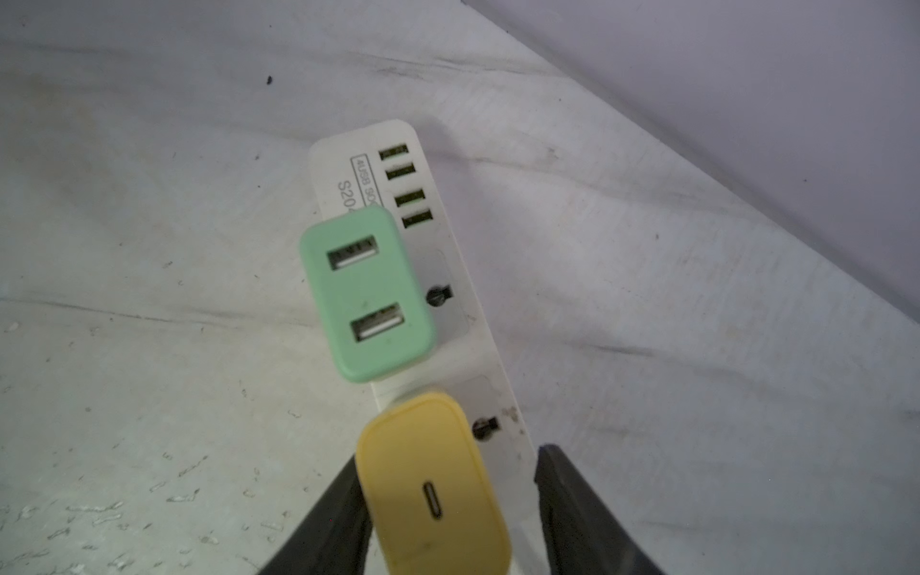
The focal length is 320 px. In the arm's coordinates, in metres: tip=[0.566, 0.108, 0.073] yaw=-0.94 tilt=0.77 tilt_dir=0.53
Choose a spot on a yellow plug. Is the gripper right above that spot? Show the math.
Yellow plug: at (432, 478)
Going straight down, the gripper lands at: (456, 467)
Gap right in the picture ≈ -0.008 m
Gap up in the picture ≈ 0.001 m
Picture right, in the arm's axes = (cos(yaw), sin(yaw)) = (cos(-0.94), sin(-0.94)) = (0.590, -0.808)
Picture up, in the arm's axes = (-sin(yaw), cos(yaw)) = (0.808, 0.590)
Move = gap right × picture right + gap up × picture up = -0.008 × (0.590, -0.808) + 0.001 × (0.808, 0.590) = (-0.004, 0.007) m
New position = tip + move = (0.566, 0.108) + (-0.004, 0.007) = (0.562, 0.115) m
Length of the move = √((-0.004)² + 0.007²) = 0.008 m
Lined up (within 0.02 m)? 0.008 < 0.02, so yes
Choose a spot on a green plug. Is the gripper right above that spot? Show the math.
Green plug: at (365, 293)
Going straight down, the gripper lands at: (456, 467)
Gap right in the picture ≈ -0.027 m
Gap up in the picture ≈ 0.042 m
Picture right, in the arm's axes = (cos(yaw), sin(yaw)) = (cos(-0.94), sin(-0.94)) = (0.590, -0.808)
Picture up, in the arm's axes = (-sin(yaw), cos(yaw)) = (0.808, 0.590)
Move = gap right × picture right + gap up × picture up = -0.027 × (0.590, -0.808) + 0.042 × (0.808, 0.590) = (0.018, 0.047) m
New position = tip + move = (0.566, 0.108) + (0.018, 0.047) = (0.584, 0.155) m
Length of the move = √(0.018² + 0.047²) = 0.050 m
Lined up (within 0.02 m)? 0.050 ≥ 0.02, so no
